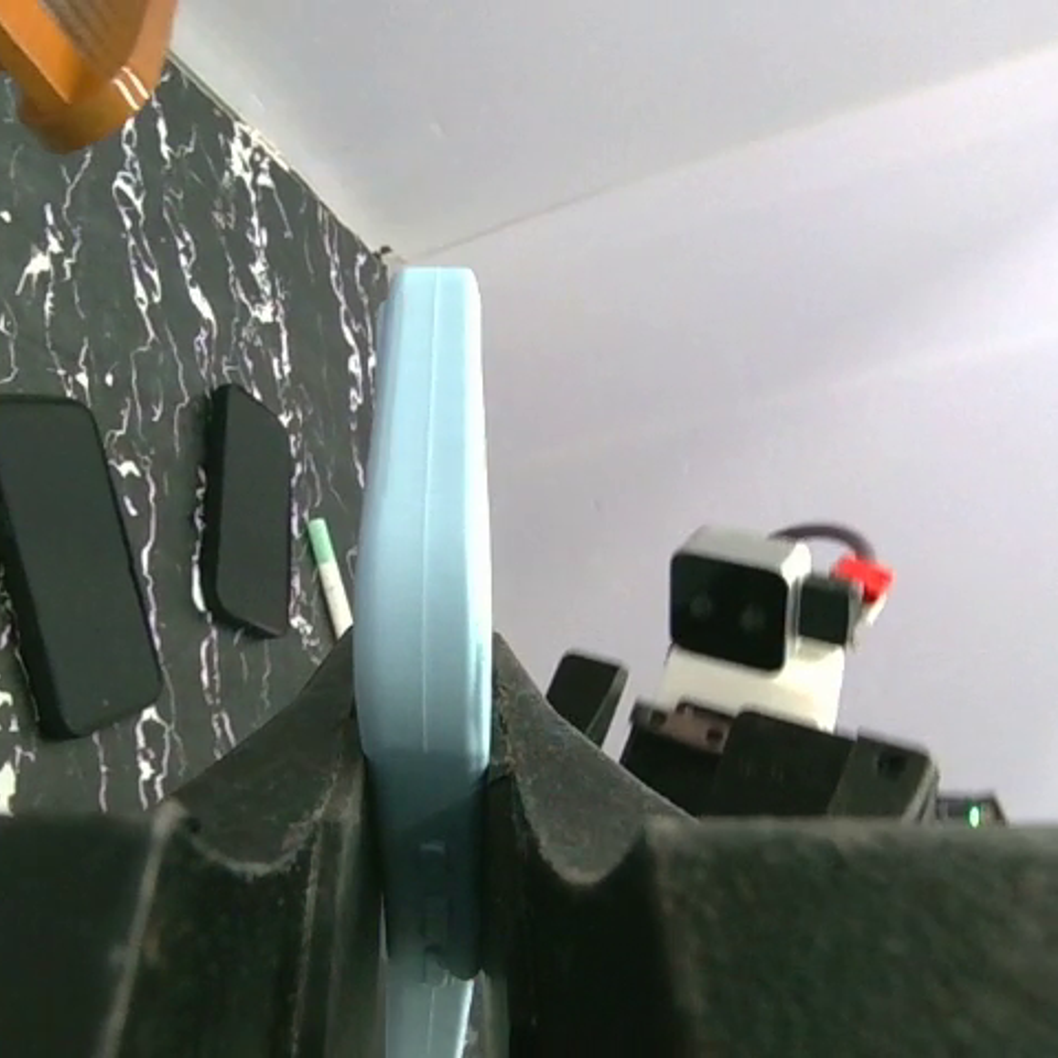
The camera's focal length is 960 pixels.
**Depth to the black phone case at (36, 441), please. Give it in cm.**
42.0 cm

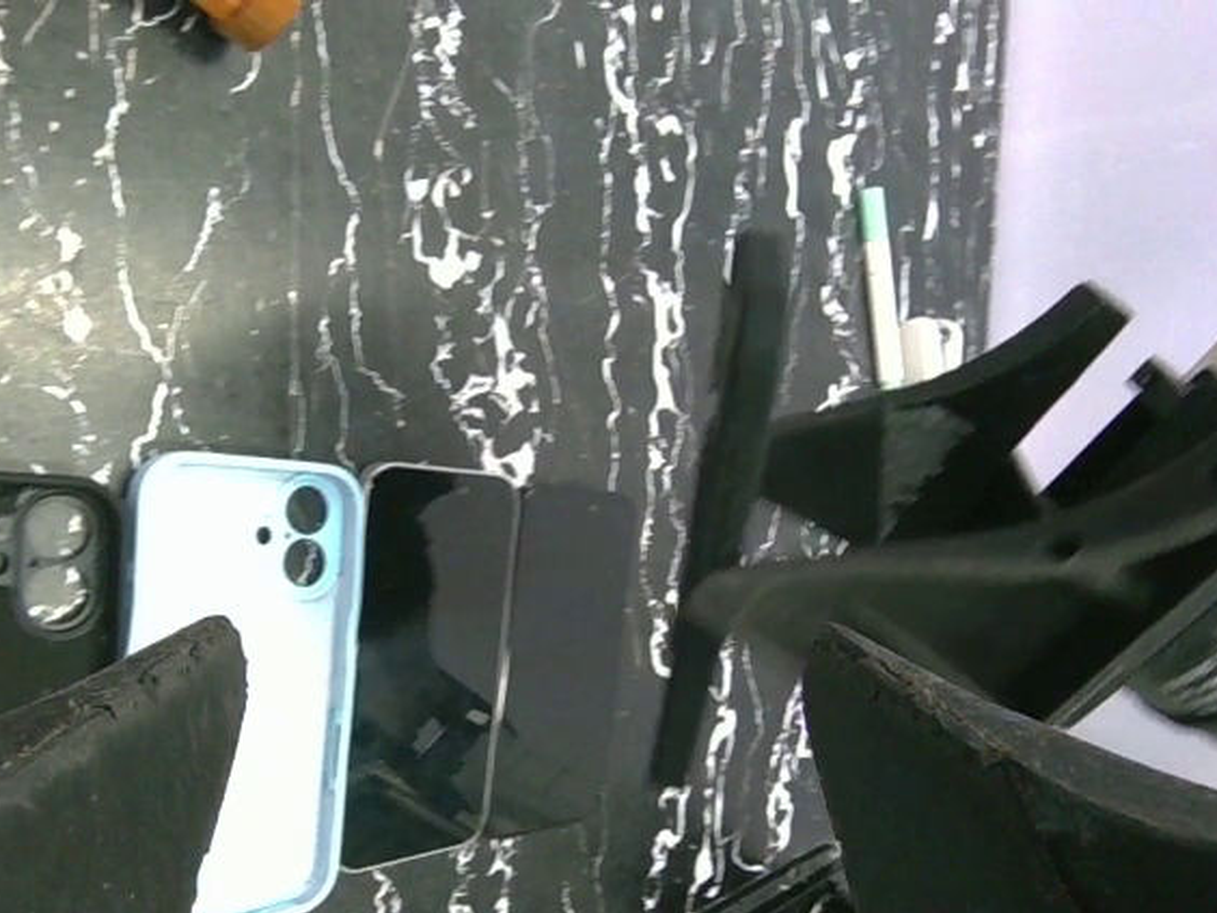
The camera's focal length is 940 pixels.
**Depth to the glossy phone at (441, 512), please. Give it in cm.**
34.3 cm

